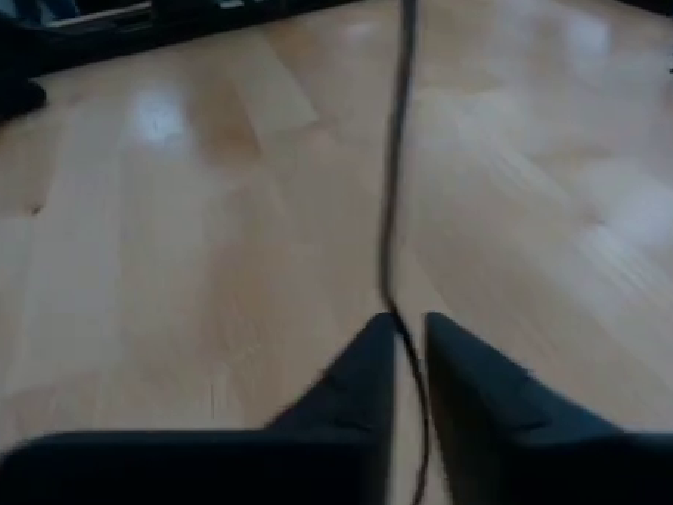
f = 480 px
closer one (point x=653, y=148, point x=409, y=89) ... point x=653, y=148
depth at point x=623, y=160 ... 24.2 centimetres
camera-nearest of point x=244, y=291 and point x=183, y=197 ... point x=244, y=291
